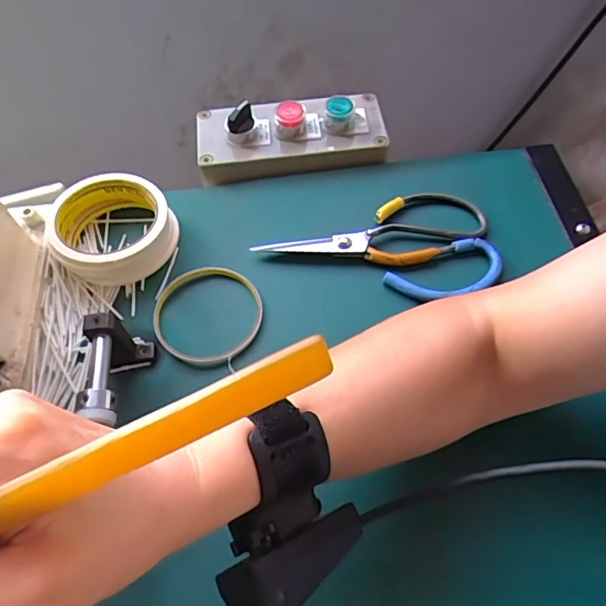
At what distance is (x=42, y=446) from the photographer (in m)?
0.150

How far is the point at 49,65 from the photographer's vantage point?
1.133 m

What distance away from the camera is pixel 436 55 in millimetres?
821

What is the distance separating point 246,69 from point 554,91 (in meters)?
0.693

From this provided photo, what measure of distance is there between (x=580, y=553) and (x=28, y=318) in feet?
1.304

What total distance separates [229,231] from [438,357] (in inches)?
9.70

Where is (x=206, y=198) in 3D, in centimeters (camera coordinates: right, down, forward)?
(-8.7, -9.4, 45.5)

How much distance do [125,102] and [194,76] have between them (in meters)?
0.246

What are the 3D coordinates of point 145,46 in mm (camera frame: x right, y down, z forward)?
(-300, -490, 964)

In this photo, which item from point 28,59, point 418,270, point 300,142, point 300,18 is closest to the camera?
point 418,270

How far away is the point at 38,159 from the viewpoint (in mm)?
1429

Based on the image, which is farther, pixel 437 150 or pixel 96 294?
pixel 437 150

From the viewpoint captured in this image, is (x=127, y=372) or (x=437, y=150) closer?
(x=127, y=372)

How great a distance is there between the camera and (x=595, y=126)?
110.4cm

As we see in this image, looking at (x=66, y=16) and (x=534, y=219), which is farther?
(x=66, y=16)

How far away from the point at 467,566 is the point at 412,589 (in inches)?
1.40

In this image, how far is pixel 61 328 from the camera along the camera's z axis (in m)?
0.383

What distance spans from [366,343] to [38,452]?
0.165 meters

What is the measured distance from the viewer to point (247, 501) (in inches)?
8.30

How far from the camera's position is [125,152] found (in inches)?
53.62

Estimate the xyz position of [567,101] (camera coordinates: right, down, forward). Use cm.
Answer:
(57.9, -44.1, 110.7)

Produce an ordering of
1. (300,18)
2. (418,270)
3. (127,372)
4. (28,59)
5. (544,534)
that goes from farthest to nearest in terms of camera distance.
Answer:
(28,59)
(300,18)
(418,270)
(127,372)
(544,534)

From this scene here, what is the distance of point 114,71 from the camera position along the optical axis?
42.70 inches
